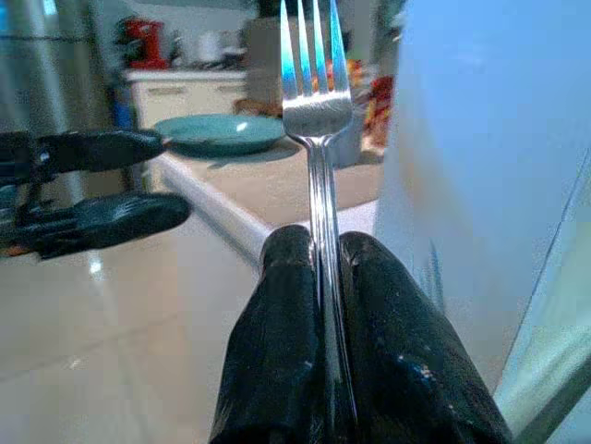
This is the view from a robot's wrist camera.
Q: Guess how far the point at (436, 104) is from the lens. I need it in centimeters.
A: About 15.3 centimeters
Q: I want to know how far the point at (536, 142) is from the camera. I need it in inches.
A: About 5.0 inches
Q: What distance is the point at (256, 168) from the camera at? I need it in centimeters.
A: About 49.8 centimeters
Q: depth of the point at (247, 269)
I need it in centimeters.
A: About 41.0 centimeters
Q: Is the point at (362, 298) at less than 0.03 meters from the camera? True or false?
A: False
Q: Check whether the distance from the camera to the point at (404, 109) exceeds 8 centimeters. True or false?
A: True
